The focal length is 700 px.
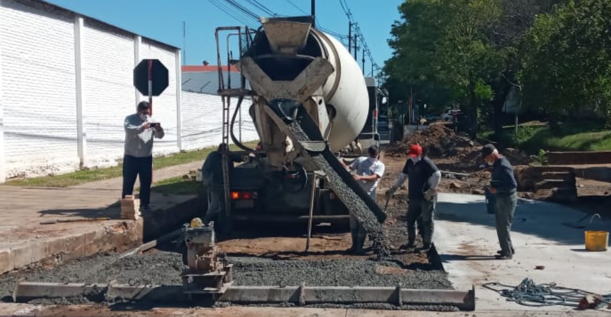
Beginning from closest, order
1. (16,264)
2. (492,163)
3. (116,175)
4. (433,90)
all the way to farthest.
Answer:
(16,264)
(492,163)
(116,175)
(433,90)

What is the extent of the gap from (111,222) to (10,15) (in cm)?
924

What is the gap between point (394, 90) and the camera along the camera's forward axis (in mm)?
65625

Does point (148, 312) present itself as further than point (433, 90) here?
No

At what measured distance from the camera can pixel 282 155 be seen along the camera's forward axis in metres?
10.7

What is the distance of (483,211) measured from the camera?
47.8 feet

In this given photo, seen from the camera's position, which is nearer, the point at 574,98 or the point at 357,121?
the point at 357,121

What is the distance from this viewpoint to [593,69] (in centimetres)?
1475

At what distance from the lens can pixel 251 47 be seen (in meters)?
10.8

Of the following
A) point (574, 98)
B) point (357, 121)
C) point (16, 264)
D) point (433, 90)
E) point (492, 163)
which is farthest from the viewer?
point (433, 90)

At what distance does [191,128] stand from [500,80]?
15.7 metres

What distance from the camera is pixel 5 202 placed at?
42.5 ft

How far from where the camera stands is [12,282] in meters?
7.95

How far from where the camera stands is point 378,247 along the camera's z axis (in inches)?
371

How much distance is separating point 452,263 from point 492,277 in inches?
34.9

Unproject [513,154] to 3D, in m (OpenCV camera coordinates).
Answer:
(7.68, -0.14, 25.84)

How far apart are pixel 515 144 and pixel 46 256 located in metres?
28.0

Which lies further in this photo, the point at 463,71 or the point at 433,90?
the point at 433,90

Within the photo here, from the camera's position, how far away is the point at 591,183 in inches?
763

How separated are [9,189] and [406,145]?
22.4m

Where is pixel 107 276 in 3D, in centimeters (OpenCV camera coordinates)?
(-233, 139, 821)

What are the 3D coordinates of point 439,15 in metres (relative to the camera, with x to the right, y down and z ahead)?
(6.69, -7.16, 34.94)

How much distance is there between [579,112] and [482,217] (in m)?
23.5
